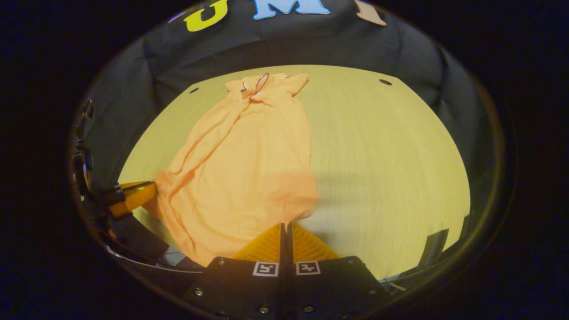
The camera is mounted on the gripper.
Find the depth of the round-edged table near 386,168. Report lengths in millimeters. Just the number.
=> 179
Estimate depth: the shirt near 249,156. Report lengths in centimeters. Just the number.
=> 21
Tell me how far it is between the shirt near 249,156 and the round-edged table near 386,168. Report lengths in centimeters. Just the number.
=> 21
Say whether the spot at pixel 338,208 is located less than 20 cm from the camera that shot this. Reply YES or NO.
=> YES
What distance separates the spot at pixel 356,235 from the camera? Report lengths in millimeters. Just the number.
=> 136
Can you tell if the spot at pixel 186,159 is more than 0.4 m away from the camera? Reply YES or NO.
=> NO
